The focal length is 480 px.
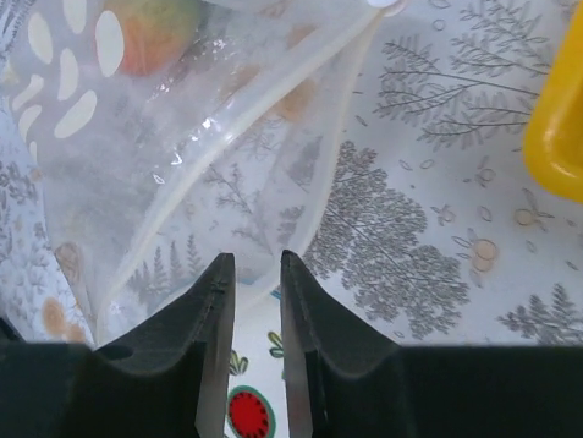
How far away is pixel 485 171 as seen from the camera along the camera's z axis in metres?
0.24

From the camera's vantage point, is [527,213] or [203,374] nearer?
[203,374]

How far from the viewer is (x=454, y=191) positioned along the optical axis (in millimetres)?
254

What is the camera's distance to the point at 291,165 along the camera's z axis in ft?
1.00

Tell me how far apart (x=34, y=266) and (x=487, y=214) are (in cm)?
42.5

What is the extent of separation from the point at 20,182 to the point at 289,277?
17.99 inches

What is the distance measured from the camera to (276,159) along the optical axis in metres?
0.31

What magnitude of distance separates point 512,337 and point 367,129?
13.2 centimetres

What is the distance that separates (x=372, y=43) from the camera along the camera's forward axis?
0.27m

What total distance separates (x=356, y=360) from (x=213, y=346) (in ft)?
0.07

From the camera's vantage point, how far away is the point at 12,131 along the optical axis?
480mm

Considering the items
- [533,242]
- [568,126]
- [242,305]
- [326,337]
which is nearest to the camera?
[326,337]

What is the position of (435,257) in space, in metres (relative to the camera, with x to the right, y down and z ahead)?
(0.076, 0.020, 0.261)

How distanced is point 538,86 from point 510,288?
98mm

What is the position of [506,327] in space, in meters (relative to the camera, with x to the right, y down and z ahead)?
(0.106, 0.053, 0.245)

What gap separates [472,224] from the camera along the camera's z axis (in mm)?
250

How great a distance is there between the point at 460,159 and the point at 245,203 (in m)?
0.14

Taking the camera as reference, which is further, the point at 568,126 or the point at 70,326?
the point at 70,326

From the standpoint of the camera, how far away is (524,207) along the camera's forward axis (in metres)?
0.24

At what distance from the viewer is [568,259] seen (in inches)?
9.03

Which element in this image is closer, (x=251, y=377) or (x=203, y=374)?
(x=203, y=374)

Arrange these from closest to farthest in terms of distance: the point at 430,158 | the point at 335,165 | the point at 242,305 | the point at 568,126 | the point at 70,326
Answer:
the point at 568,126
the point at 430,158
the point at 335,165
the point at 242,305
the point at 70,326

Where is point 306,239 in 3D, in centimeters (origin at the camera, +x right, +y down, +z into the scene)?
(0.9, 1.2, 30.0)
